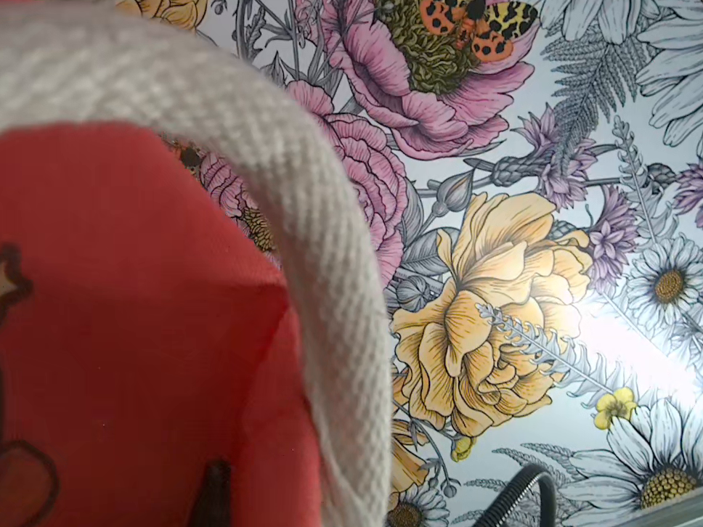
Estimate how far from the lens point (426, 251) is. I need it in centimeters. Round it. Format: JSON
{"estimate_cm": 77}
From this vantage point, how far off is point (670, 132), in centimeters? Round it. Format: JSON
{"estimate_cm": 79}
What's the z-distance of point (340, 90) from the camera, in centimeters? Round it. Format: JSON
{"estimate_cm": 68}
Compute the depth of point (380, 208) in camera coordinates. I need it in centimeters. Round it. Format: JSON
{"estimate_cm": 74}
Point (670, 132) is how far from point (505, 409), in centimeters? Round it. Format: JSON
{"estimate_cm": 44}
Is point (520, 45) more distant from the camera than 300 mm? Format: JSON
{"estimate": true}
